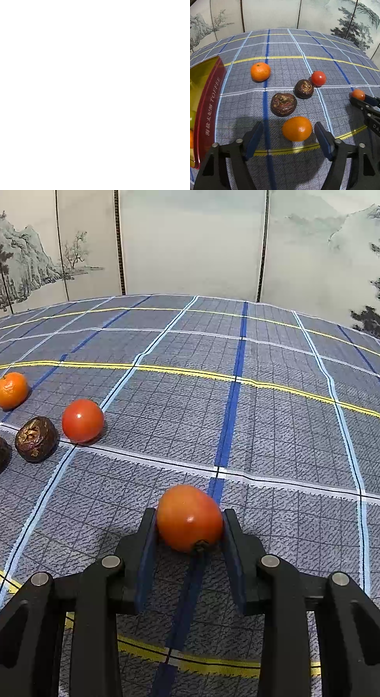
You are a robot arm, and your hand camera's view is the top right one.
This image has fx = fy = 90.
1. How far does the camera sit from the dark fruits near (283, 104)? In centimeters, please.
~12.9 centimeters
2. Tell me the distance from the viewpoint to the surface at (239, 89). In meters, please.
~0.168 meters
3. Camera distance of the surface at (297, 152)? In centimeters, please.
~11.0 centimeters
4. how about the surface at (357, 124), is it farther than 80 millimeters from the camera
yes
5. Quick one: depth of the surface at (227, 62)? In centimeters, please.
~22.3 centimeters
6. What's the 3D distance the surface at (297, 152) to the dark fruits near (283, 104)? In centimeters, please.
~7.5 centimeters
